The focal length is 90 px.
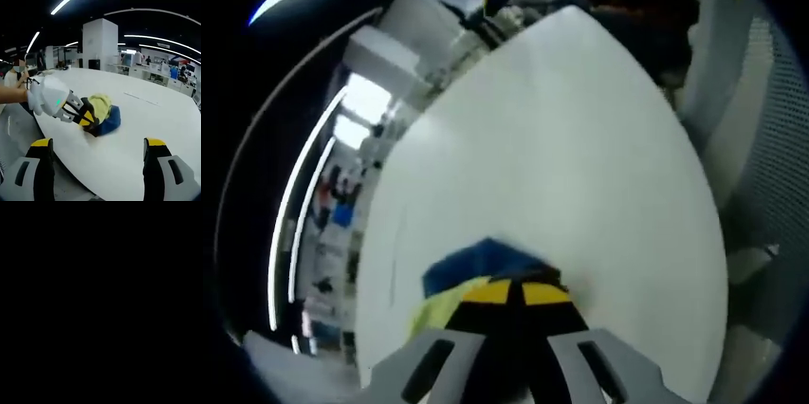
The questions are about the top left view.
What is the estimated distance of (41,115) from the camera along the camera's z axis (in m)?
0.382

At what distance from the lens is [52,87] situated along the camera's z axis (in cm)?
14.0

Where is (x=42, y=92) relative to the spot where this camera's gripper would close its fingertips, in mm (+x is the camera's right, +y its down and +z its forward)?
(-109, -70, 4)

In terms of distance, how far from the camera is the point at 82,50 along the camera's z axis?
3275 mm

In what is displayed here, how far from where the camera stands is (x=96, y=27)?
94.35 inches

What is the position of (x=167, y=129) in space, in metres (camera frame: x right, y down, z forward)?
(0.309, 0.133, 0.307)

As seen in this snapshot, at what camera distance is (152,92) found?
2.233 feet

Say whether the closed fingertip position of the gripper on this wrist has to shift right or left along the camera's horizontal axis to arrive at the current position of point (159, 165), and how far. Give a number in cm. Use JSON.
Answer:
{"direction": "right", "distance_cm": 4.5}

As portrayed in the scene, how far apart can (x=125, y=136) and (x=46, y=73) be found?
4.932 feet

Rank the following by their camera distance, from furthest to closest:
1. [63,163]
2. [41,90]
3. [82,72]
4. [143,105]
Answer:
1. [82,72]
2. [143,105]
3. [63,163]
4. [41,90]

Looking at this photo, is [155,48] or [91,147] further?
[155,48]

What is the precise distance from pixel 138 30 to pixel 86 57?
310.6cm

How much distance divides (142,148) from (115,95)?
42.1 centimetres

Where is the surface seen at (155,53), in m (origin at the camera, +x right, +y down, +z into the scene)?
(4.023, -3.448, 4.921)

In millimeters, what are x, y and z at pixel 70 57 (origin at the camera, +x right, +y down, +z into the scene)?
(-2484, -3548, 6408)

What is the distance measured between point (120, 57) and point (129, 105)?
2574 millimetres

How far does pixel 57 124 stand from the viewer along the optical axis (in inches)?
13.44

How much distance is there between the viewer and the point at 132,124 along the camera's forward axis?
1.178 feet

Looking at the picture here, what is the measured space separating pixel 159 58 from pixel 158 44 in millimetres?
1145

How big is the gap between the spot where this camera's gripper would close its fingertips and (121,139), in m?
0.194

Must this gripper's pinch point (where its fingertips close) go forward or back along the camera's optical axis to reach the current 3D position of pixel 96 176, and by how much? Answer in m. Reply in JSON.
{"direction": "forward", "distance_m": 0.041}

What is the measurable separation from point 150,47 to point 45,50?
8179 mm

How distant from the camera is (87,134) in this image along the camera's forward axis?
1.014 ft

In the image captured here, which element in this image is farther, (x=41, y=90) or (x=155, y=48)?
(x=155, y=48)

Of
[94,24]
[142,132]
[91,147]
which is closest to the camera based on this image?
[91,147]

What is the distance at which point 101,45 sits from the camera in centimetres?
260.2

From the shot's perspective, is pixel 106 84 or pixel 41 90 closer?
pixel 41 90
